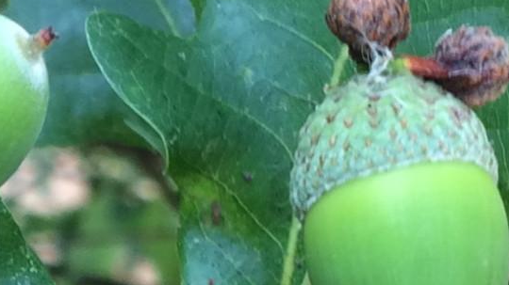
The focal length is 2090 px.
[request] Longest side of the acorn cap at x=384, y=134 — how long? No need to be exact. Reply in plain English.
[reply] The span of the acorn cap at x=384, y=134 along its longest direction is 15 mm.
